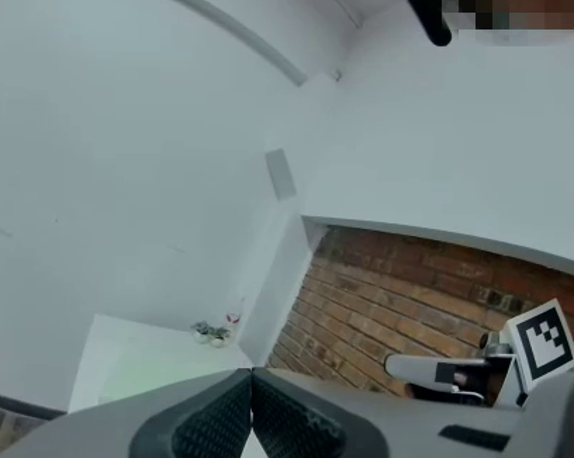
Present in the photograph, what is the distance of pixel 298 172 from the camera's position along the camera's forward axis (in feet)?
3.181

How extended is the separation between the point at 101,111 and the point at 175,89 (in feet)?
0.943

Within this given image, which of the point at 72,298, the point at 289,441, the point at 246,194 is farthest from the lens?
the point at 246,194

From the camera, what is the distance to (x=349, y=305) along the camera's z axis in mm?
790

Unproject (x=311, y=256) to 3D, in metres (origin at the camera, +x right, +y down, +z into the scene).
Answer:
(0.121, 0.131, 1.039)

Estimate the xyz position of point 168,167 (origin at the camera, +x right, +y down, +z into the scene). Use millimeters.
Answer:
(-433, -244, 723)

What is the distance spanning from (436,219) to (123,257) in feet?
3.364

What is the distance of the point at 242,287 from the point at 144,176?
63.3cm

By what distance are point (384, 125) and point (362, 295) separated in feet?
2.246

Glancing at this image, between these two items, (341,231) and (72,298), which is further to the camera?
(341,231)

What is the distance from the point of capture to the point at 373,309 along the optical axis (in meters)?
0.717

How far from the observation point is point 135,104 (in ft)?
2.048

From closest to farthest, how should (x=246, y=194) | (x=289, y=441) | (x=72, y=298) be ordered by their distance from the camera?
(x=289, y=441)
(x=72, y=298)
(x=246, y=194)

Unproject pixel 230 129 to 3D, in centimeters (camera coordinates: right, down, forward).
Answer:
(-22.8, -42.9, 87.0)

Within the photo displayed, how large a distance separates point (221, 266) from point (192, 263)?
0.443 feet

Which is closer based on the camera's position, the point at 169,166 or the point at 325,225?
the point at 169,166

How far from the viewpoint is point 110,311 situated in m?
0.593

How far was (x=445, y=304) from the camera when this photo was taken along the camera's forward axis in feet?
1.855

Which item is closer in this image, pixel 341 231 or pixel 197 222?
pixel 197 222

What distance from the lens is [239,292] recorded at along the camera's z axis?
37.28 inches

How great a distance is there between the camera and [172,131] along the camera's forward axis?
2.369ft

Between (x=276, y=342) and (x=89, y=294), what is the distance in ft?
2.805

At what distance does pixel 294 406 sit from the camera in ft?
0.220
